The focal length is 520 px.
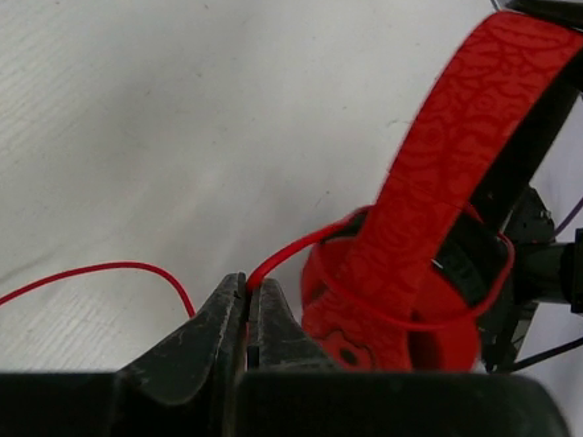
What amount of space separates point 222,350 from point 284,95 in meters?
0.316

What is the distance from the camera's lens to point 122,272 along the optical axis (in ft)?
0.975

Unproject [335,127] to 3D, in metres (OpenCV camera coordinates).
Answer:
(0.034, -0.072, 0.415)

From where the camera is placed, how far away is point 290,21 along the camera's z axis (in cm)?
39.1

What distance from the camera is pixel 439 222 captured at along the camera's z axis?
18.3 centimetres

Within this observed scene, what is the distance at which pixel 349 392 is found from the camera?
0.109ft

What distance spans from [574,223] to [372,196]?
15.00 inches

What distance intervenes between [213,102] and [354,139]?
0.440ft

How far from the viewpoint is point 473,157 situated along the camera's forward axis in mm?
177

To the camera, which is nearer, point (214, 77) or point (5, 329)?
point (5, 329)

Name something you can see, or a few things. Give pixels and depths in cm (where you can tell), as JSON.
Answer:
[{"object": "headphones", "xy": [452, 186], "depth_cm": 17.9}, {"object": "thin red cord", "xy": [57, 276]}]

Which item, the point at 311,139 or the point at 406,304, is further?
the point at 311,139

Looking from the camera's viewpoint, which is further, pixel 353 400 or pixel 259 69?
pixel 259 69

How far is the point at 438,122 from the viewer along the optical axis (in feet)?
0.605

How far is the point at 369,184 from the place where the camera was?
43.6 cm

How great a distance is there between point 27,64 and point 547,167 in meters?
0.577

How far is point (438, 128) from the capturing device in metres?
0.184

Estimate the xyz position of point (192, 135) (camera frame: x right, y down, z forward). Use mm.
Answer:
(-64, -53, 333)
